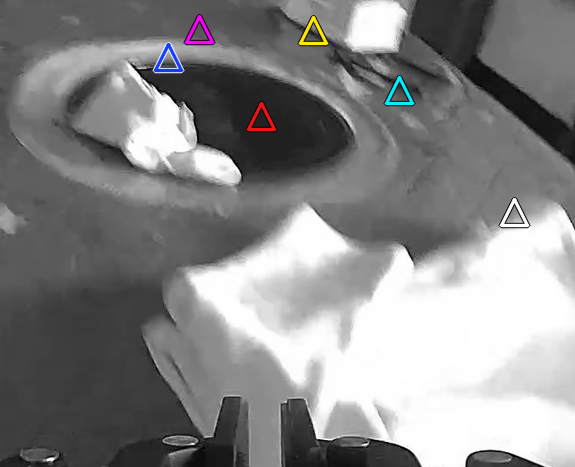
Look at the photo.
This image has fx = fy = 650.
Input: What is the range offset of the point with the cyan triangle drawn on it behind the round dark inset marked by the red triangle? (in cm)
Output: Relative to the camera, the point with the cyan triangle drawn on it is deeper than the round dark inset marked by the red triangle by 11.5 centimeters.
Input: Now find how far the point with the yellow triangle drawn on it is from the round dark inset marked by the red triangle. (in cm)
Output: The distance separating the round dark inset marked by the red triangle and the point with the yellow triangle drawn on it is roughly 26.7 centimeters.
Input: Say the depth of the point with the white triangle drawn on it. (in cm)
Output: Relative to the camera, the point with the white triangle drawn on it sits at a depth of 47.6 centimeters.
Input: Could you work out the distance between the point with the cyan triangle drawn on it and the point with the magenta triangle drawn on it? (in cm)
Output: From the point with the cyan triangle drawn on it to the point with the magenta triangle drawn on it it is 22.9 centimeters.
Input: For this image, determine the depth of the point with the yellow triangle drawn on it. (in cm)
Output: Seen from the camera, the point with the yellow triangle drawn on it lies at a depth of 74.6 centimeters.
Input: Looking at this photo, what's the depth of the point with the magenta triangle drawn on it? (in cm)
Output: The point with the magenta triangle drawn on it lies at roughly 68.6 centimeters from the camera.
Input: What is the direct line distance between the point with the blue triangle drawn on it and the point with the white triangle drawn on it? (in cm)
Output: A string stretched from the point with the blue triangle drawn on it to the point with the white triangle drawn on it would measure 35.0 centimeters.
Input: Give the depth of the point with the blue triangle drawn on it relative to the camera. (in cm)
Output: From the viewpoint of this photo, the point with the blue triangle drawn on it is 60.1 centimeters away.
